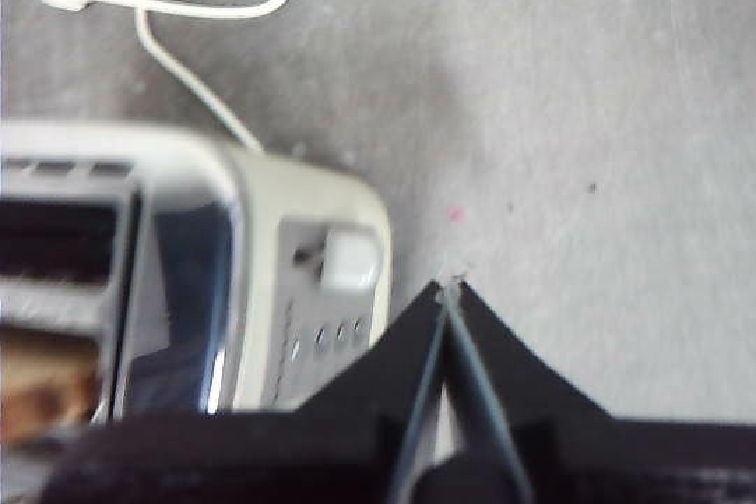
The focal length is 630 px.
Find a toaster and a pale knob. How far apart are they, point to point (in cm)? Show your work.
Toaster: at (194, 272), depth ≈ 25.1 cm
Pale knob: at (345, 258), depth ≈ 30.1 cm
Gap across the image ≈ 5.1 cm
Depth gap = 30.1 - 25.1 = 5.0 cm
Straight-line distance = sqrt(gap across the image^2 + depth gap^2) = sqrt(5.1^2 + 5.0^2) = 7.1 cm
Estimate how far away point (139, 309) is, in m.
0.255
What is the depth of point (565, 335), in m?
0.385
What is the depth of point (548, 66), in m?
0.407
